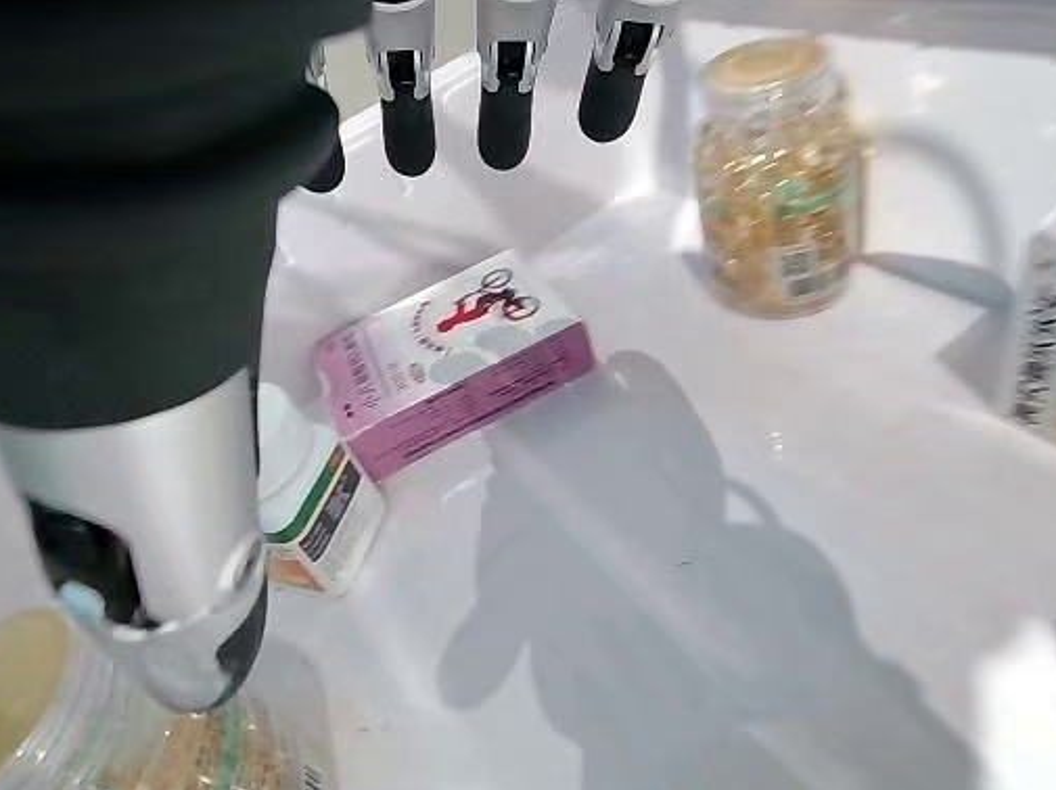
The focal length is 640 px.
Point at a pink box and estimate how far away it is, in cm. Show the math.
Position in the image: (431, 368)
Edge pixels: (333, 419), (559, 301)
Apparent size = sqrt((559 - 333)**2 + (419 - 301)**2) = 255 px
True size ~ 9.5 cm
Depth = focal length * true size / apparent size = 640 * 9.5 / 255 = 23.8 cm
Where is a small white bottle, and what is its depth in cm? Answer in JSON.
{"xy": [320, 506], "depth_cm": 20.9}
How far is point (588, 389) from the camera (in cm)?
22.7
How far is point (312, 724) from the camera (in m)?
0.19
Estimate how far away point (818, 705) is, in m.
0.14
